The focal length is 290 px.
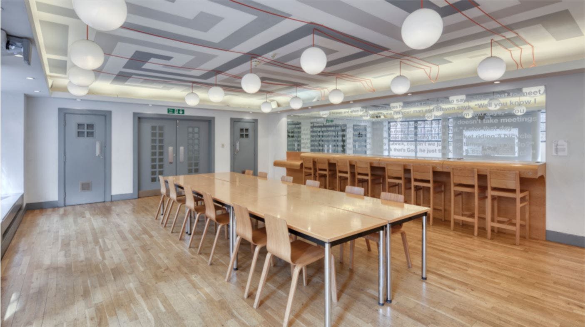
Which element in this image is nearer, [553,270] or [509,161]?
[553,270]

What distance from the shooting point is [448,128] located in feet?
16.9

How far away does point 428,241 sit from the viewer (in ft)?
12.5

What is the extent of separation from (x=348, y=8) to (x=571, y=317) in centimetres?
306

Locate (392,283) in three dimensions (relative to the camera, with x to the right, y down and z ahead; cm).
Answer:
(92, 110, 268)

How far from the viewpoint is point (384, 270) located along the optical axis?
2.32 meters

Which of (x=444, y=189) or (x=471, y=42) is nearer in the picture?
(x=471, y=42)

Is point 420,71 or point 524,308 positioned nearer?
point 524,308

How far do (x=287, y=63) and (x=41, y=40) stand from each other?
3080mm

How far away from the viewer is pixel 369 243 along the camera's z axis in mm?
3508

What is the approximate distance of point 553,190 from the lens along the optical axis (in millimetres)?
3867

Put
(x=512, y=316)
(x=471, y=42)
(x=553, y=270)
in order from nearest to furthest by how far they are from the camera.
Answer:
(x=512, y=316), (x=553, y=270), (x=471, y=42)

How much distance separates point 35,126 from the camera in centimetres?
568

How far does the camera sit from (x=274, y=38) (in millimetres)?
3445

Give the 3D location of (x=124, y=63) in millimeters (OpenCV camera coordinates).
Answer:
(-2614, -1546, 4512)

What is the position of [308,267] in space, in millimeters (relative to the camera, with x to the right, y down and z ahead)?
(165, 1081, 3027)

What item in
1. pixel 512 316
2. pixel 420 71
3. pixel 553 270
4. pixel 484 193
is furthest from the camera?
pixel 420 71

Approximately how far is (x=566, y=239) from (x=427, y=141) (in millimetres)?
2535

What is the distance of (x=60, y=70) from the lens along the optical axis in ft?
16.0

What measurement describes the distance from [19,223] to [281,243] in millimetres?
4911

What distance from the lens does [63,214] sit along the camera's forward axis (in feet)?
17.5

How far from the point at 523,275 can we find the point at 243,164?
277 inches

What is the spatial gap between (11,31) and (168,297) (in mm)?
2574
